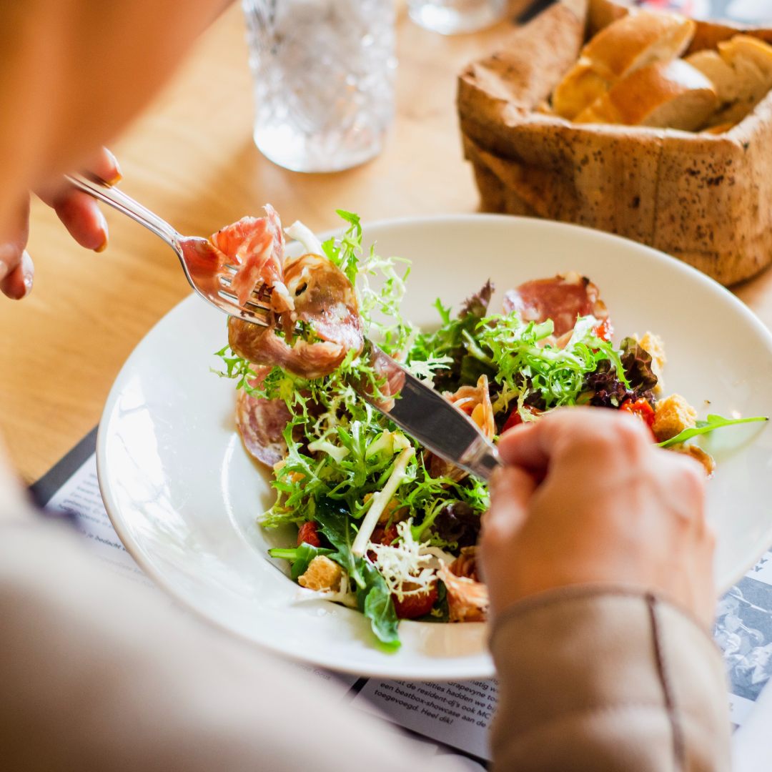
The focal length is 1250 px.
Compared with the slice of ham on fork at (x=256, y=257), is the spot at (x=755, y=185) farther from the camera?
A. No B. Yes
B

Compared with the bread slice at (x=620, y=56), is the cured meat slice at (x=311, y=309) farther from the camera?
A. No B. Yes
A

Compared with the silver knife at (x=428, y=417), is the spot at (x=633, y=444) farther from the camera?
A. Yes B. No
B

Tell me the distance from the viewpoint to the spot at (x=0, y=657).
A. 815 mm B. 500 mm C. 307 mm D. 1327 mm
C

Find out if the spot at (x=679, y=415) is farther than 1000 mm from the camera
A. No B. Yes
A

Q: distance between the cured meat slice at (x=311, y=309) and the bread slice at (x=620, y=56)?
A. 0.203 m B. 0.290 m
B

